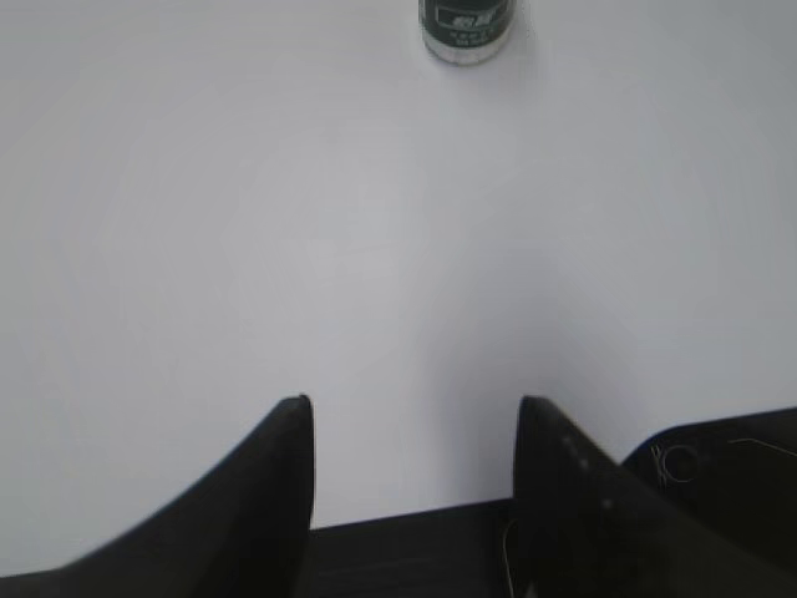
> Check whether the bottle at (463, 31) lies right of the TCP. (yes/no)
Yes
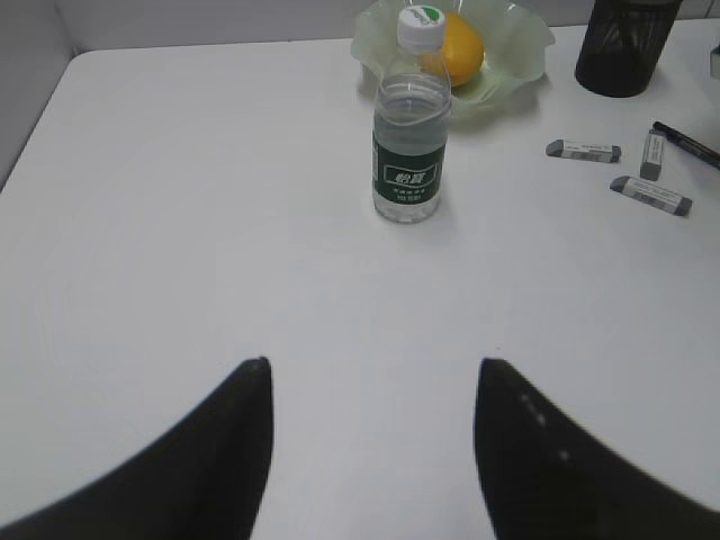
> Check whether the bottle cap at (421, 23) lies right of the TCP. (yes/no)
Yes
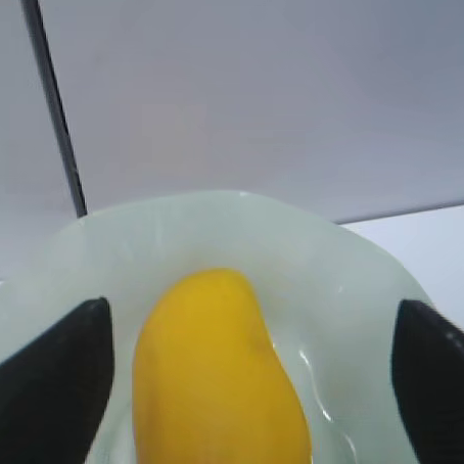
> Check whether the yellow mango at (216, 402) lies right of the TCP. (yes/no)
No
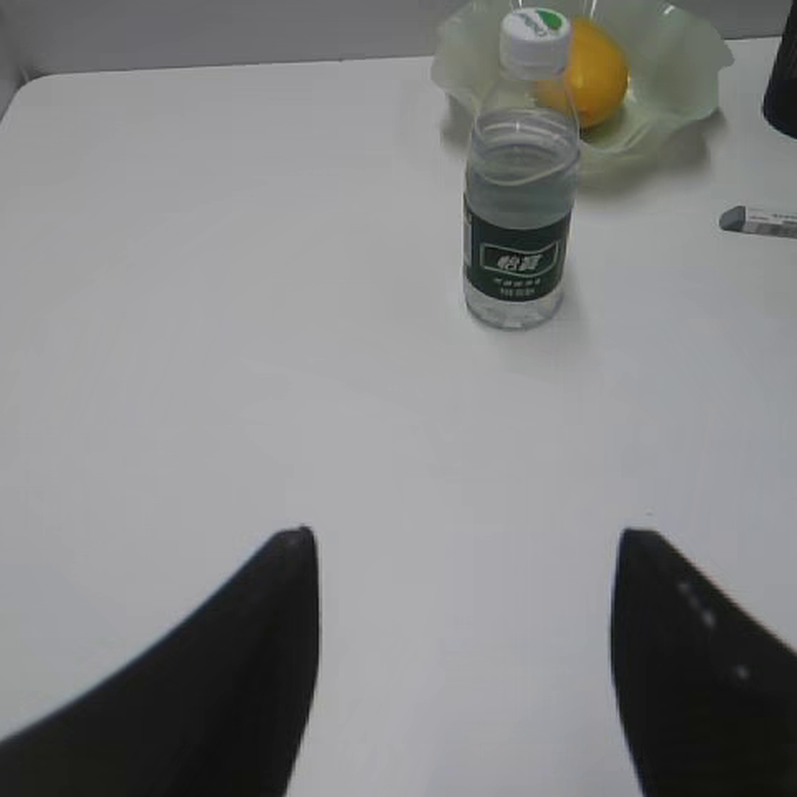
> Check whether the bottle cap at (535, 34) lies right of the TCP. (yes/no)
Yes
